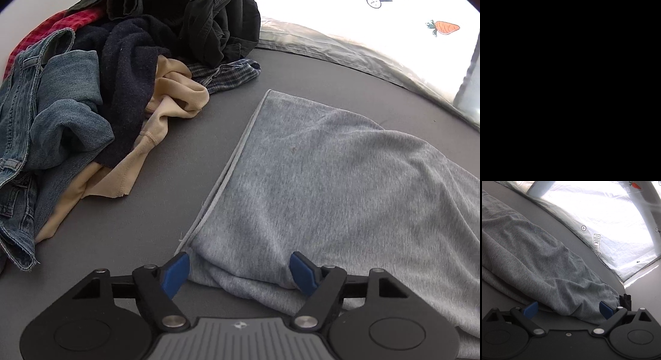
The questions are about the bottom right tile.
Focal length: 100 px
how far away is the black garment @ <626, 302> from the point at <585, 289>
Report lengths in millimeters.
340 mm
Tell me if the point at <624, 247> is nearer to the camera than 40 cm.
No
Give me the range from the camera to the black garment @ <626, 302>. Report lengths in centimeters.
47.4 cm
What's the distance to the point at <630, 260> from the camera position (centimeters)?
58.9 cm
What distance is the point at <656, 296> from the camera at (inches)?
18.1 in
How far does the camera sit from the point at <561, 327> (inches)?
8.0 in
